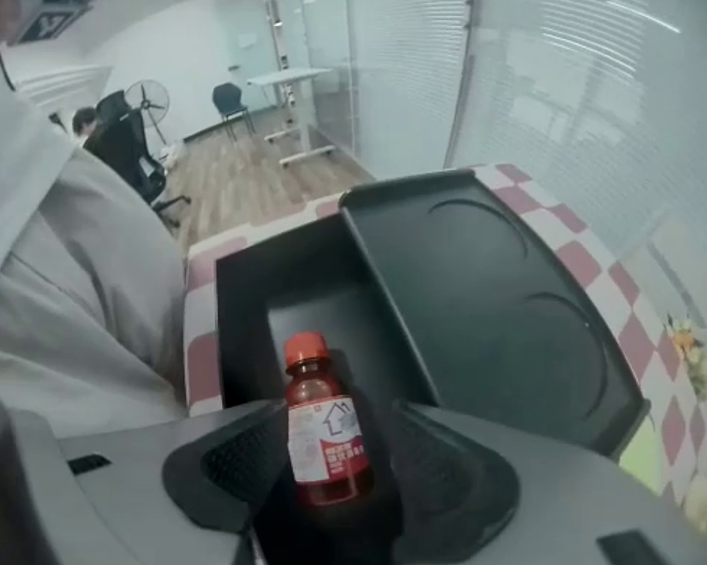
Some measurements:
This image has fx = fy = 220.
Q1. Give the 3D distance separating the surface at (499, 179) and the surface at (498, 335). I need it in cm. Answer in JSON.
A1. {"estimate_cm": 34.9}

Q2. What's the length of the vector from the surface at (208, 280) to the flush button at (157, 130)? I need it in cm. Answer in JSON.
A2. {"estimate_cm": null}

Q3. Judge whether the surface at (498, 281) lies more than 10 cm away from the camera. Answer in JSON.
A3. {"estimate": true}

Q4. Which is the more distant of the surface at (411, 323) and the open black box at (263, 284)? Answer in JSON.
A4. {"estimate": "open black box at (263, 284)"}

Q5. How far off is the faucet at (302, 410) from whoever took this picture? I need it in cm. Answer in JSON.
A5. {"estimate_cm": null}

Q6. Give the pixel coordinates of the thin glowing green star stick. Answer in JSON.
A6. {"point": null}

